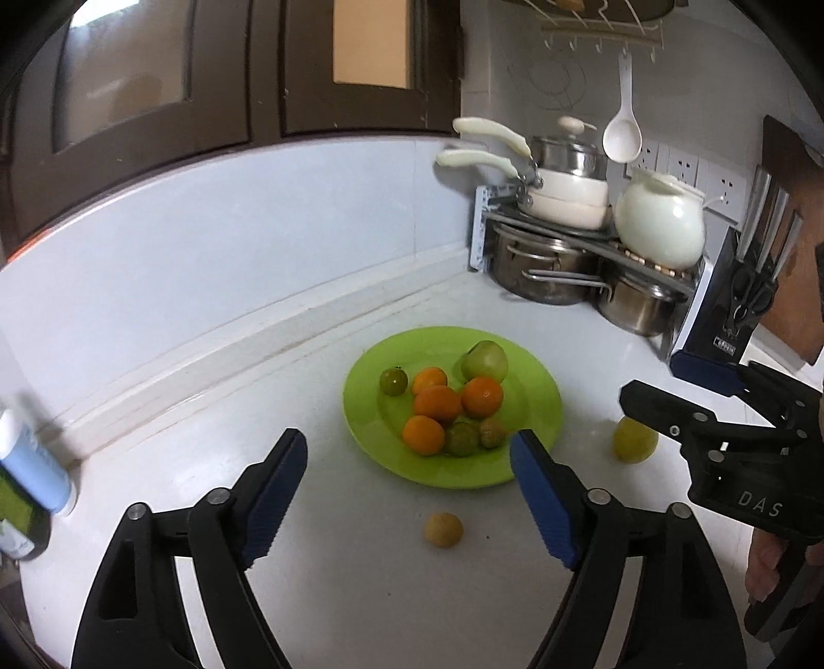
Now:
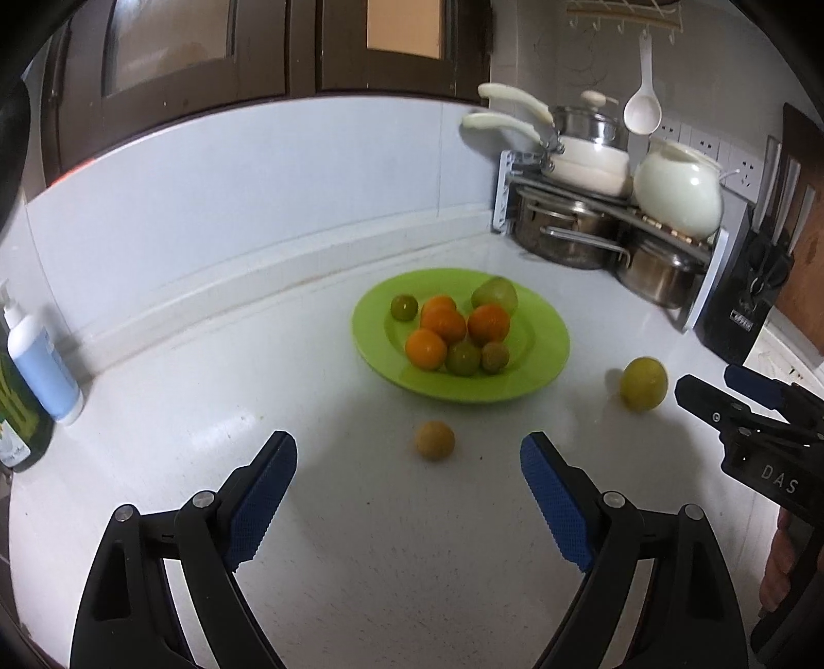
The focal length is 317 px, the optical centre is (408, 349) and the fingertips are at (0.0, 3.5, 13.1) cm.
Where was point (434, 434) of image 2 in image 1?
[442, 524]
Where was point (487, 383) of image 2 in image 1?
[487, 461]
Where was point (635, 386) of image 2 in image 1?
[627, 442]
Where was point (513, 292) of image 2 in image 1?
[503, 354]
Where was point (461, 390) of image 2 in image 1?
[462, 476]
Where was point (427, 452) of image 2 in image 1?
[436, 540]
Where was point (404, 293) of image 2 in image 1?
[392, 366]
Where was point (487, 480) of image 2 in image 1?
[496, 558]
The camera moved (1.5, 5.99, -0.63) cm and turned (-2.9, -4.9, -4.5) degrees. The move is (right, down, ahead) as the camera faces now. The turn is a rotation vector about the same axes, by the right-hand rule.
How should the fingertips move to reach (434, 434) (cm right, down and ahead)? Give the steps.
Same point in image 1: (442, 524)
Lens distortion: too large to triangulate
Depth by eye: about 20.7 cm
Right of the camera: about 1.8 cm
Down from the camera: about 5.7 cm
Offset = (right, down, depth) - fingertips = (1.8, 5.7, 20.7) - (0.0, 3.5, 13.1) = (1.8, 2.2, 7.6) cm
Between the fingers? no
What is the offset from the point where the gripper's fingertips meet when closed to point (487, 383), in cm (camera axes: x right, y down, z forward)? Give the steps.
Same point in image 1: (487, 461)
Lens distortion: too large to triangulate
Depth by eye: about 25.5 cm
Right of the camera: about 6.5 cm
Down from the camera: about 2.8 cm
Offset = (right, down, depth) - fingertips = (6.5, 2.8, 25.5) - (0.0, 3.5, 13.1) = (6.5, -0.7, 12.4) cm
Between the fingers? no
